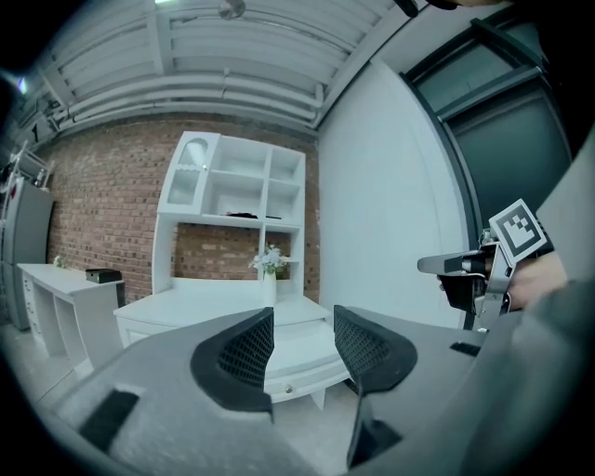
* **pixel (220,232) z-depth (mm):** 1047
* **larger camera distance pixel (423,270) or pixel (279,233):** pixel (279,233)
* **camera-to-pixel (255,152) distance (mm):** 1037
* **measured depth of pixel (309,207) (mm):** 1386
